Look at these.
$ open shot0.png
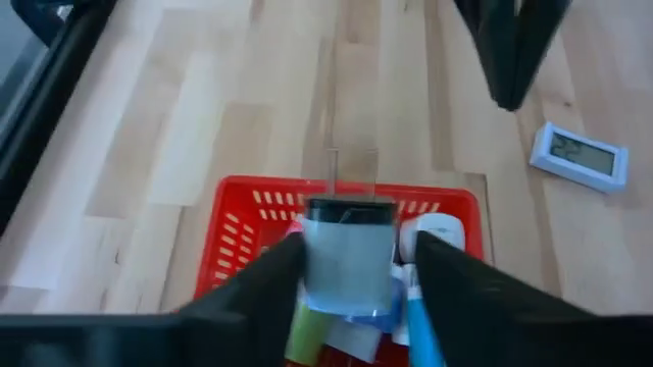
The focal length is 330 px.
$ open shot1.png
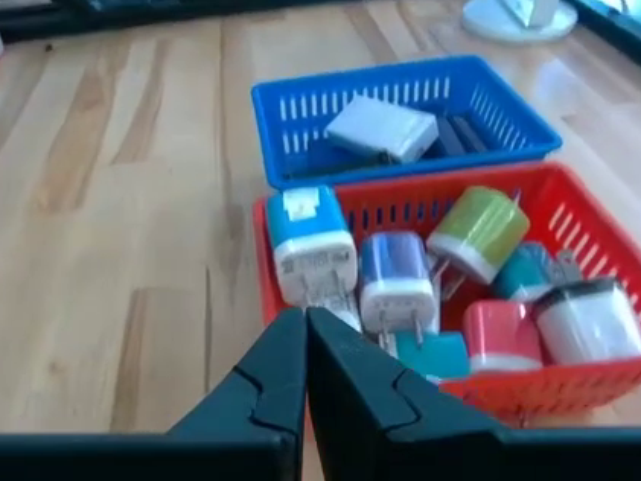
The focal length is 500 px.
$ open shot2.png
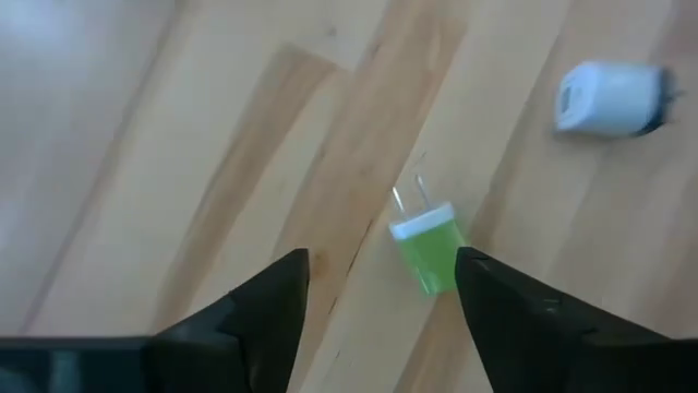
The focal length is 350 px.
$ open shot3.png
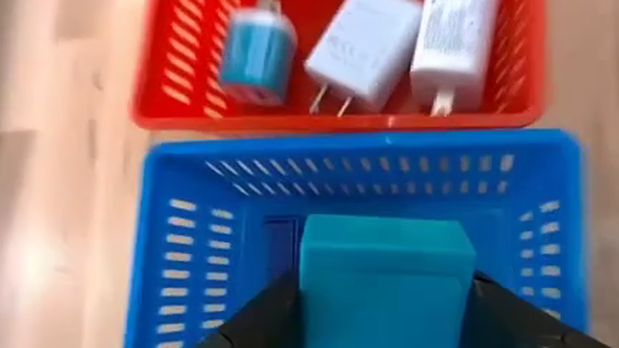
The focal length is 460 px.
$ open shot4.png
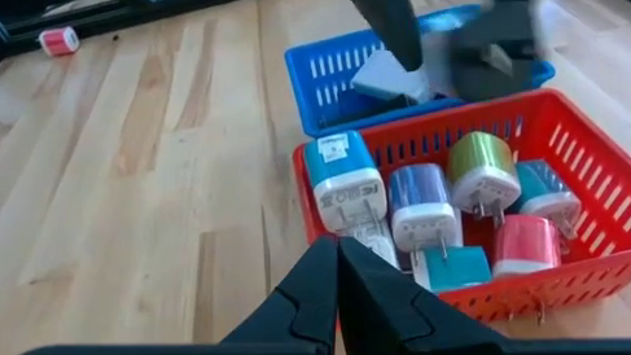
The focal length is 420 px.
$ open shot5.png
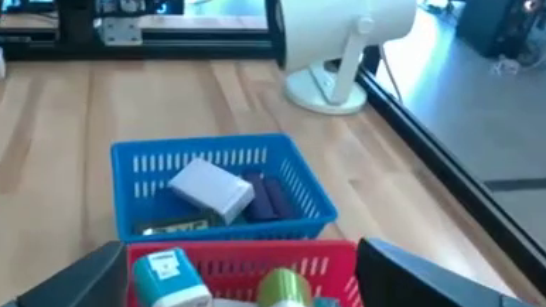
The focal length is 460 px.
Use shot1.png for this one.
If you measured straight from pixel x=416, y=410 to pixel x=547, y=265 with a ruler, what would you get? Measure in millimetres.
201 millimetres
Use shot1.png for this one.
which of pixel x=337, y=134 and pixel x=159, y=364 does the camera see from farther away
pixel x=337, y=134
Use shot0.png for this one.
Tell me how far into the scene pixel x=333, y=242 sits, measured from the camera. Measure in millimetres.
97 millimetres
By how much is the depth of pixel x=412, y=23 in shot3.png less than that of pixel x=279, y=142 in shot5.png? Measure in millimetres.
219 millimetres
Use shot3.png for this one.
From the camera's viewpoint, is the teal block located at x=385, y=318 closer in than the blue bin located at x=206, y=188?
yes
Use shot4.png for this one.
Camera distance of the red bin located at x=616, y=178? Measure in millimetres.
202 millimetres
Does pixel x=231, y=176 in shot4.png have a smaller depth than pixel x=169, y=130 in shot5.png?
yes
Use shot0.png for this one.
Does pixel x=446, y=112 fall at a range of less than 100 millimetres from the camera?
no
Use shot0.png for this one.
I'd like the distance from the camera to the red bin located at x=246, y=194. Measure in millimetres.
205 millimetres
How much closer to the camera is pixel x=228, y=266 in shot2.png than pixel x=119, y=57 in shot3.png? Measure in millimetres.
92 millimetres
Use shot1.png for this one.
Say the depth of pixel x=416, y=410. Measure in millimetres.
64 millimetres
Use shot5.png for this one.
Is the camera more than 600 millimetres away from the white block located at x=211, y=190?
no
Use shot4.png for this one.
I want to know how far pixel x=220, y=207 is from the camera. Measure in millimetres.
302 millimetres
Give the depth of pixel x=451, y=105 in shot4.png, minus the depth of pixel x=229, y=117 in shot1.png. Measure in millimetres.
-164 millimetres
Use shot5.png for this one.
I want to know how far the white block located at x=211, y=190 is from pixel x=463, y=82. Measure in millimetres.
2945 millimetres
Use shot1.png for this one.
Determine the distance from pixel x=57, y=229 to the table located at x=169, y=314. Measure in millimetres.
116 millimetres
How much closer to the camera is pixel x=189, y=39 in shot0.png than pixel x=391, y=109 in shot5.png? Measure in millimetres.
268 millimetres
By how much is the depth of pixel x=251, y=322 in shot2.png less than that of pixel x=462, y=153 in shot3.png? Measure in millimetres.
87 millimetres
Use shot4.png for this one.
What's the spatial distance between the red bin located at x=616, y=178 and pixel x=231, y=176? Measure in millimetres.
240 millimetres
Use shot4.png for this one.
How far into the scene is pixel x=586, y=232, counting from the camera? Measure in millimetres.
216 millimetres
